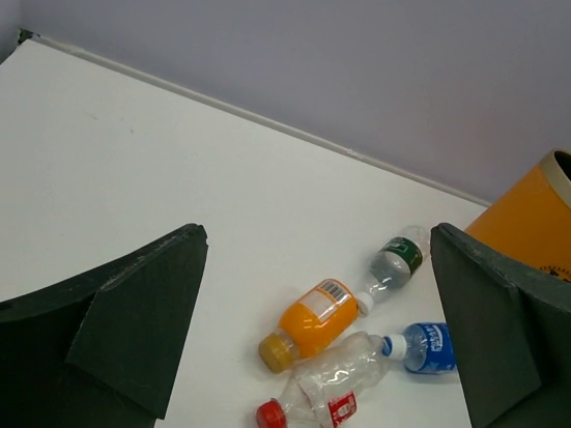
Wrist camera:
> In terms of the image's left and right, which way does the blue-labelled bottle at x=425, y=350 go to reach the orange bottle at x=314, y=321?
left
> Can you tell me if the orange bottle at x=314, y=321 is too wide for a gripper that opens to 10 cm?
No.
